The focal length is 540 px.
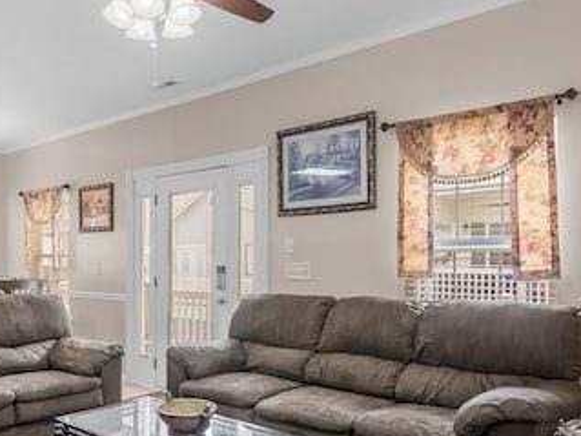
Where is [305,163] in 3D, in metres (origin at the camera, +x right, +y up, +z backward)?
(0.08, 0.40, -4.23)

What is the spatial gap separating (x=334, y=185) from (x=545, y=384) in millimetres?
1885

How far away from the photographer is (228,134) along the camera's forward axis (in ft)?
15.4

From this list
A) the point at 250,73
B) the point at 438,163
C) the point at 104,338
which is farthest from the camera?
the point at 104,338

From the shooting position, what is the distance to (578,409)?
8.51 feet

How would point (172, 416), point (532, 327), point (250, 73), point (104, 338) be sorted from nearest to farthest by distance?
point (172, 416) → point (532, 327) → point (250, 73) → point (104, 338)

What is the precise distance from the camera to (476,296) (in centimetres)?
352

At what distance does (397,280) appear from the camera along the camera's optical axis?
148 inches

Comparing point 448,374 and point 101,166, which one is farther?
point 101,166

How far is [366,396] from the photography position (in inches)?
121

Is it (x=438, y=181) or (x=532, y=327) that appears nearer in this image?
(x=532, y=327)

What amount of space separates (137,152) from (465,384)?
3.75 m

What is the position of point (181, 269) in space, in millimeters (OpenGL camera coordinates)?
(-1025, -478, -4924)

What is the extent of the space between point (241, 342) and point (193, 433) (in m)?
1.55

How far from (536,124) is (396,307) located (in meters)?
1.27

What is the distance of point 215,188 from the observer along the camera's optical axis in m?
4.71

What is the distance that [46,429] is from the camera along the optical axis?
2.97m

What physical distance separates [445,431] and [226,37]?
2803 millimetres

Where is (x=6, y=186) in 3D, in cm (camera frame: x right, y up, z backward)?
(-375, 42, -676)

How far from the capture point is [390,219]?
3833 mm

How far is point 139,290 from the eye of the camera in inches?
205

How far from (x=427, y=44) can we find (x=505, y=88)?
59 cm
